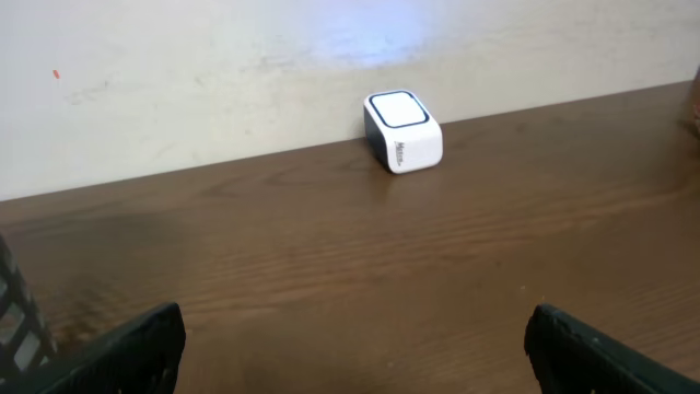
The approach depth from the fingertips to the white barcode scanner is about forty-two centimetres.
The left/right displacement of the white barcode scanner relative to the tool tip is seven centimetres right.
